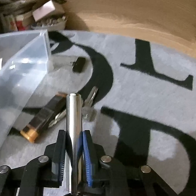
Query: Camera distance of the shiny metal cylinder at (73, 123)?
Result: ~10.7 centimeters
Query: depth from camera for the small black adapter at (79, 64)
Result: ~23.0 centimeters
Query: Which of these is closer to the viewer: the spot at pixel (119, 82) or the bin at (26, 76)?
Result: the bin at (26, 76)
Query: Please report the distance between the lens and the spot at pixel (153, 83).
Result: ~21.8 centimeters
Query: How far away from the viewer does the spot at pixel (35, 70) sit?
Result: ~17.4 centimeters
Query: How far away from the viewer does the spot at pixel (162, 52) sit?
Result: ~28.5 centimeters
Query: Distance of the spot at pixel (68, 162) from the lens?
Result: ~9.8 centimeters
